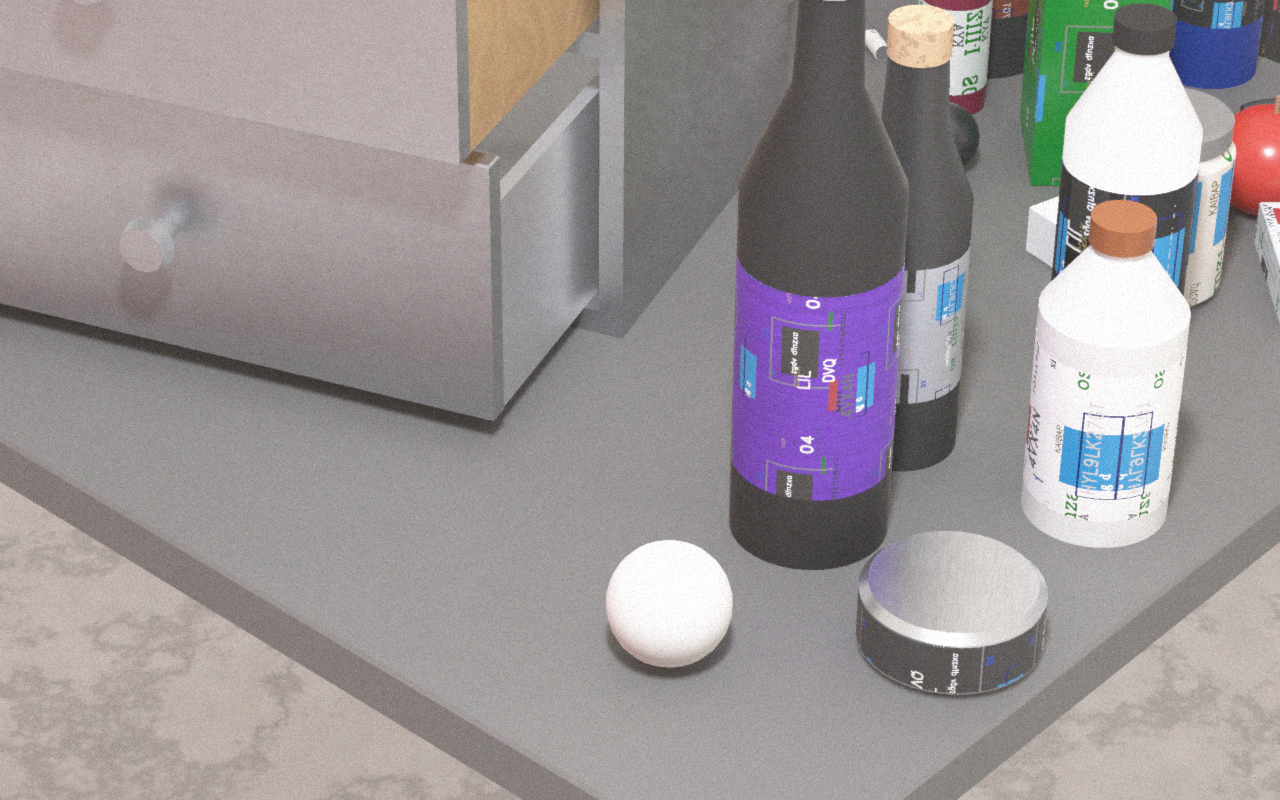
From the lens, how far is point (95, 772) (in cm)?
256.5

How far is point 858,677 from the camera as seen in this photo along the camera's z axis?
1.450 m

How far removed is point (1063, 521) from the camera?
5.028 feet

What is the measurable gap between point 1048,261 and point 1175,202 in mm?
167

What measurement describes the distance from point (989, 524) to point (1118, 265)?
5.96 inches

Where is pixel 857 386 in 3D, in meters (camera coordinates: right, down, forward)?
(0.098, -0.006, 1.465)

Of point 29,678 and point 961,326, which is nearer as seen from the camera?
point 961,326

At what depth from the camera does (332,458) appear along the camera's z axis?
159.1cm

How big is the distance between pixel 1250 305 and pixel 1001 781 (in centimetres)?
91.9

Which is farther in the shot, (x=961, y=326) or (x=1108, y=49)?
(x=1108, y=49)

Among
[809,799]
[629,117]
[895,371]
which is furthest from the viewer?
[629,117]

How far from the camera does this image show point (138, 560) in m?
1.561

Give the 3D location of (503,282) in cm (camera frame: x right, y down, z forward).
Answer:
(-6.6, -5.7, 156.9)

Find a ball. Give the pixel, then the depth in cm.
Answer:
[669,603], 141.9 cm

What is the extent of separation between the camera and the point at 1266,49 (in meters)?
2.681

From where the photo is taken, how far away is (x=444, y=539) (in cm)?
153.5

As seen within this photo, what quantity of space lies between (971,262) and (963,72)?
0.166 meters

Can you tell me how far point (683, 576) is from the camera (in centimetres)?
142.3

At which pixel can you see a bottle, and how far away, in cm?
[1106, 387], 148.5 cm
